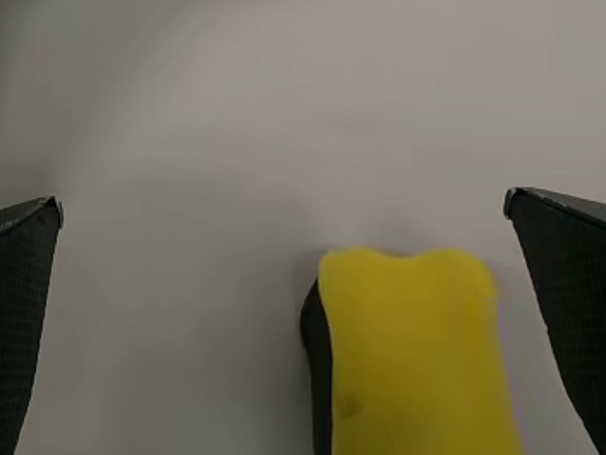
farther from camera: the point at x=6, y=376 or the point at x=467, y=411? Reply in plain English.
Out of the point at x=6, y=376 and the point at x=467, y=411, the one further from the camera is the point at x=467, y=411.
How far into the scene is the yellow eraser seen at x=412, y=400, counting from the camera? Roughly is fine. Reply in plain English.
In camera coordinates, the yellow eraser seen at x=412, y=400 has a depth of 13 cm.
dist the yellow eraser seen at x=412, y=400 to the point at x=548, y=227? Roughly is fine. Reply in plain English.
distance from the yellow eraser seen at x=412, y=400 to the point at x=548, y=227 is roughly 5 cm
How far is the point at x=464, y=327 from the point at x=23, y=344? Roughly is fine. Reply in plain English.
The estimated distance from the point at x=23, y=344 to the point at x=464, y=327 is 9 cm.
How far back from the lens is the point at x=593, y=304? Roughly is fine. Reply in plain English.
The range from the camera to the point at x=593, y=304 is 9 cm.
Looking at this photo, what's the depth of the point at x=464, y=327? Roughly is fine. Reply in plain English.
The point at x=464, y=327 is at a depth of 14 cm.
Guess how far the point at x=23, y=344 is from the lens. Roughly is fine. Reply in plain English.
Relative to the camera, the point at x=23, y=344 sits at a depth of 8 cm.
